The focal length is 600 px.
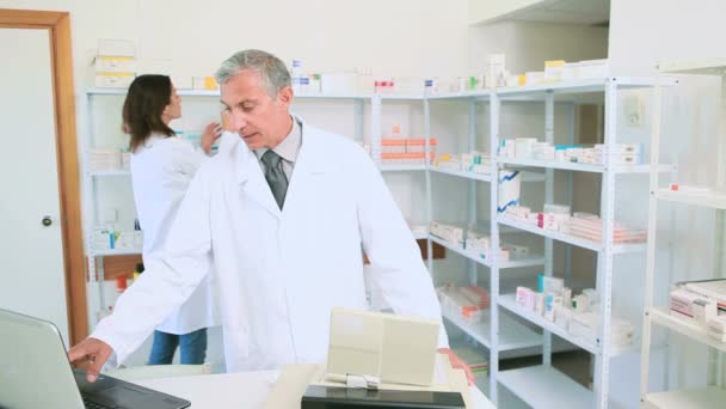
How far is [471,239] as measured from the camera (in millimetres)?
3234

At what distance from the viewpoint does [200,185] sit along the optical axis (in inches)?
68.2

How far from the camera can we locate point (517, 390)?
285 cm

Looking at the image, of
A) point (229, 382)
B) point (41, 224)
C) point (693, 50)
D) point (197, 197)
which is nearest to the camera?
point (229, 382)

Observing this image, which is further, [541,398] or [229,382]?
[541,398]

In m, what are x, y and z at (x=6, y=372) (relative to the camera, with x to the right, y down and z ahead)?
(-0.66, 0.31, 1.10)

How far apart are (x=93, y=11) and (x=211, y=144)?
0.94 m

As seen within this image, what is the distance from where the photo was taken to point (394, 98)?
3604mm

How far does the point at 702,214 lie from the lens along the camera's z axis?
2250 mm

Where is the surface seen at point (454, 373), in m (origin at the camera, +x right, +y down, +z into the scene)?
(0.20, 0.36, 1.28)

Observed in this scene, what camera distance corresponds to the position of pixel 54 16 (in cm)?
312

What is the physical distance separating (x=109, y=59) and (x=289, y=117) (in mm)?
1734

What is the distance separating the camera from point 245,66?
156 centimetres

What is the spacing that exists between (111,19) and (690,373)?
323 centimetres

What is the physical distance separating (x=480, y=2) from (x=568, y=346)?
92.4 inches

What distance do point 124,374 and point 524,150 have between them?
1.89 metres

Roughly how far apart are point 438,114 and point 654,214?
1.97m

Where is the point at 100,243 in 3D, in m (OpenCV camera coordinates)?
(-1.38, 0.20, 3.14)

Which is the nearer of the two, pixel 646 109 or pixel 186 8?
pixel 646 109

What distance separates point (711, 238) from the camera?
87.2 inches

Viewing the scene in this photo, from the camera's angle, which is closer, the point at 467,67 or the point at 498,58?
the point at 498,58

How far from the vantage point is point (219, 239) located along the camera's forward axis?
171cm

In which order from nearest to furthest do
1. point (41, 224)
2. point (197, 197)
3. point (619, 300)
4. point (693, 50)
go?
point (197, 197), point (693, 50), point (619, 300), point (41, 224)
